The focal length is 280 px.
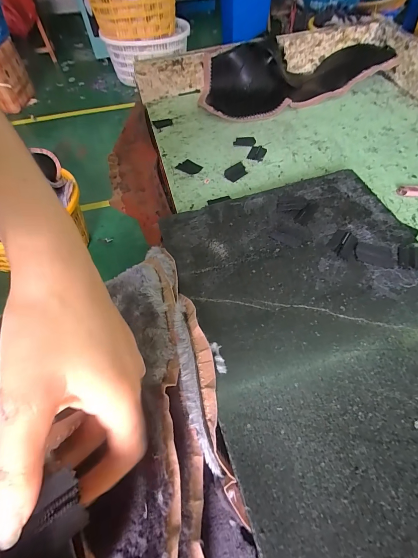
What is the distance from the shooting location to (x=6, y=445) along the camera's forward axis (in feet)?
0.378

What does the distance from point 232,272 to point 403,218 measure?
0.269 m

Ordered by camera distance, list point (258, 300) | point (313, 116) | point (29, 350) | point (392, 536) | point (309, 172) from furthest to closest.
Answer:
1. point (313, 116)
2. point (309, 172)
3. point (258, 300)
4. point (392, 536)
5. point (29, 350)

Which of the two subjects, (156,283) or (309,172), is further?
(309,172)

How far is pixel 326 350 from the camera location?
278mm

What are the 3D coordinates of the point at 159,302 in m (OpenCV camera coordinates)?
(-0.053, 0.025, 0.293)

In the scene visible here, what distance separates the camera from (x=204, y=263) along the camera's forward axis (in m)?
0.339

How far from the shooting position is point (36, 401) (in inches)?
4.74

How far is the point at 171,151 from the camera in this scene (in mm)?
501

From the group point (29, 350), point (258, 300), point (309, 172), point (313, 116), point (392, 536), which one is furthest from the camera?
point (313, 116)

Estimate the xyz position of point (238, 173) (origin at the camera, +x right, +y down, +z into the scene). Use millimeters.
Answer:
(48, -174, 459)

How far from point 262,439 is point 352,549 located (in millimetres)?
90

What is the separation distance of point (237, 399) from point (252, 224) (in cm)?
21.6

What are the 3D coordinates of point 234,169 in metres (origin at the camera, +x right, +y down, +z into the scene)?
(0.042, -0.181, 0.462)

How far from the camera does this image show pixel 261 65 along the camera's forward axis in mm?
577

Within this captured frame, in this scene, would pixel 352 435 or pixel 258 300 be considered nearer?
pixel 352 435

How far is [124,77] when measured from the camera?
222.4 centimetres

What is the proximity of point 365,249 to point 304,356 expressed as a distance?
160 mm

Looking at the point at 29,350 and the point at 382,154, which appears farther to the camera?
the point at 382,154

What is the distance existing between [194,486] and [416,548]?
172mm

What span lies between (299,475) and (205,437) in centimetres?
8.2

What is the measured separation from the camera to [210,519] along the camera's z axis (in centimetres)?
26.3

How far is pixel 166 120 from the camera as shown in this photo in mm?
553
